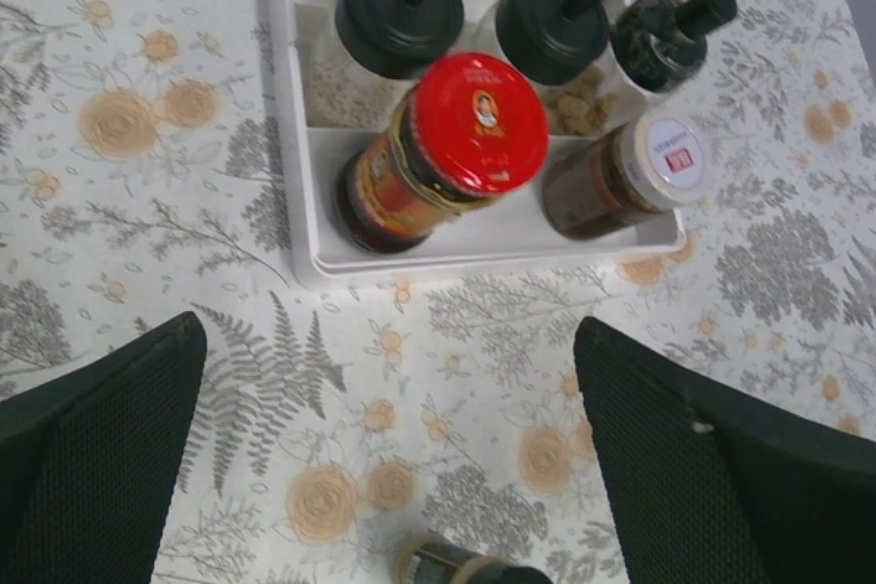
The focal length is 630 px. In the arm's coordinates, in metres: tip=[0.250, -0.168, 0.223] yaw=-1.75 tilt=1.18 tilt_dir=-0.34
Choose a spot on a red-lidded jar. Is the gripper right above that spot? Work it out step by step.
Red-lidded jar: pixel (460, 151)
Where the gripper would land: (243, 381)
Gap right in the picture ≈ 0.059 m
Gap up in the picture ≈ 0.088 m
Picture right, in the arm's axes = (cos(yaw), sin(yaw)) = (cos(-1.75), sin(-1.75)) = (-0.178, -0.984)
Picture up, in the arm's axes = (-sin(yaw), cos(yaw)) = (0.984, -0.178)
Move = gap right × picture right + gap up × picture up = 0.059 × (-0.178, -0.984) + 0.088 × (0.984, -0.178) = (0.076, -0.074) m
New position = tip + move = (0.250, -0.168) + (0.076, -0.074) = (0.326, -0.242) m
Distance to move = √(0.076² + (-0.074)²) = 0.106 m
Lined up (within 0.02 m)? 0.106 ≥ 0.02, so no
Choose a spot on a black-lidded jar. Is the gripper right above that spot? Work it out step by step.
Black-lidded jar: pixel (438, 565)
Where the gripper would land: (243, 381)
Gap right in the picture ≈ 0.096 m
Gap up in the picture ≈ -0.090 m
Picture right, in the arm's axes = (cos(yaw), sin(yaw)) = (cos(-1.75), sin(-1.75)) = (-0.178, -0.984)
Picture up, in the arm's axes = (-sin(yaw), cos(yaw)) = (0.984, -0.178)
Move = gap right × picture right + gap up × picture up = 0.096 × (-0.178, -0.984) + (-0.090) × (0.984, -0.178) = (-0.106, -0.078) m
New position = tip + move = (0.250, -0.168) + (-0.106, -0.078) = (0.144, -0.246) m
Distance to move = √((-0.106)² + (-0.078)²) = 0.132 m
Lined up (within 0.02 m)? 0.132 ≥ 0.02, so no
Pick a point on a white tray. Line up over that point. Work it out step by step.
White tray: pixel (504, 238)
Where the gripper would land: (243, 381)
Gap right in the picture ≈ 0.164 m
Gap up in the picture ≈ 0.100 m
Picture right, in the arm's axes = (cos(yaw), sin(yaw)) = (cos(-1.75), sin(-1.75)) = (-0.178, -0.984)
Picture up, in the arm's axes = (-sin(yaw), cos(yaw)) = (0.984, -0.178)
Move = gap right × picture right + gap up × picture up = 0.164 × (-0.178, -0.984) + 0.100 × (0.984, -0.178) = (0.069, -0.179) m
New position = tip + move = (0.250, -0.168) + (0.069, -0.179) = (0.319, -0.347) m
Distance to move = √(0.069² + (-0.179)²) = 0.192 m
Lined up to begin with (within 0.02 m)? 0.192 ≥ 0.02, so no
